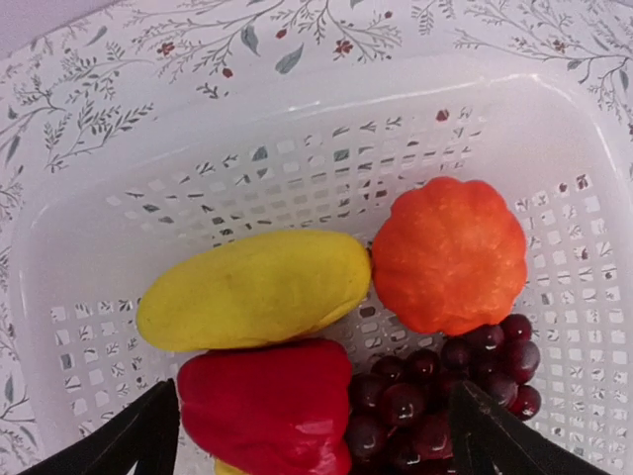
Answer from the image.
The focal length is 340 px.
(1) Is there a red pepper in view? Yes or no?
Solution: Yes.
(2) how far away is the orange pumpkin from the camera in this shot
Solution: 0.135 metres.
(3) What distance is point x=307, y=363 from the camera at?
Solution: 0.133 metres.
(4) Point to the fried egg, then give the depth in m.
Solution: No fried egg visible.
